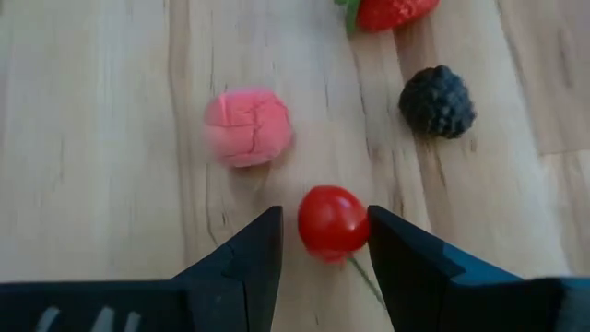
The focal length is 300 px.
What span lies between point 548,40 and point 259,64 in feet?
0.376

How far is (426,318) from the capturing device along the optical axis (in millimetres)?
67

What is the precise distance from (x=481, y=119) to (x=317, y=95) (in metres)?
0.063

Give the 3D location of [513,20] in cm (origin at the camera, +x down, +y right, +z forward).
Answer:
(-5.9, 8.6, 11.9)

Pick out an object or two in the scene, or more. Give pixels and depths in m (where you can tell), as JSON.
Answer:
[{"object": "blackberry", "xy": [438, 100], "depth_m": 0.102}, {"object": "small red cherry", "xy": [332, 221], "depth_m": 0.096}, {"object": "strawberry", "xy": [392, 12]}, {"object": "pink berry", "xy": [247, 126], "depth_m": 0.100}]

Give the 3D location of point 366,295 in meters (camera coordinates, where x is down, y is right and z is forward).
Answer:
(0.045, 0.023, 0.105)

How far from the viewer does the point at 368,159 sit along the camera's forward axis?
114 mm

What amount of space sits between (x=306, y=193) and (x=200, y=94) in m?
0.061

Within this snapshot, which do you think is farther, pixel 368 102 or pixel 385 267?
pixel 368 102

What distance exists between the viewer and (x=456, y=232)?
10.7 cm

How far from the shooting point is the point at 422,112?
10.6cm

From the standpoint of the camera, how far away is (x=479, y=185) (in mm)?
109

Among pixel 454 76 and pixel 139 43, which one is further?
pixel 139 43

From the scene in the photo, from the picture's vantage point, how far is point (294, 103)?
12.1 centimetres

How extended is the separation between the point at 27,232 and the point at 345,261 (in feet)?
0.419

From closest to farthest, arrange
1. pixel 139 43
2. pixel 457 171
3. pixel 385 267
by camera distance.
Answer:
pixel 385 267 < pixel 457 171 < pixel 139 43

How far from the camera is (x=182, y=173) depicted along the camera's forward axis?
11.9 cm

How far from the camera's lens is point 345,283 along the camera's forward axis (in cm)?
10.7
